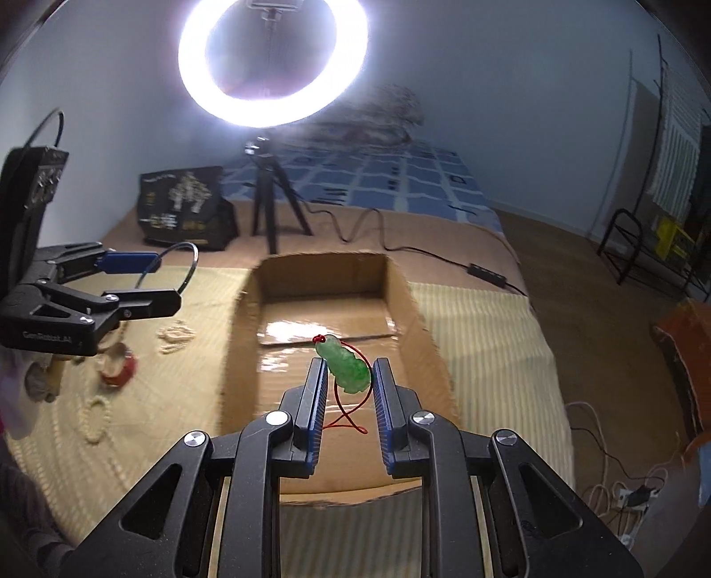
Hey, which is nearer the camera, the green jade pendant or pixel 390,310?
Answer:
The green jade pendant
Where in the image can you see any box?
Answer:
242,356
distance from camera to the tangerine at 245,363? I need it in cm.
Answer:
I can't answer that: there isn't a tangerine in the photo.
